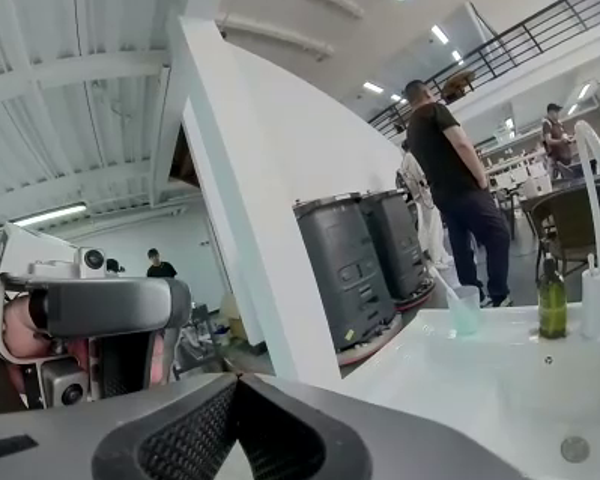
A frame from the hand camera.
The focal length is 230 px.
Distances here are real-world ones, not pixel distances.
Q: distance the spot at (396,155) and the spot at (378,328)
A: about 3.52 metres
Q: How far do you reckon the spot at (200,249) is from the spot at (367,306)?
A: about 3.71 metres
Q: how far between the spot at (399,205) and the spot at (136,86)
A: about 2.53 metres
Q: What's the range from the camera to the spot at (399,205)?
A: about 2.06 metres
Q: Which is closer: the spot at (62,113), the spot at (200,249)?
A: the spot at (62,113)
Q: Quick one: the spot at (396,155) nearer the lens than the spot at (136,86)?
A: no
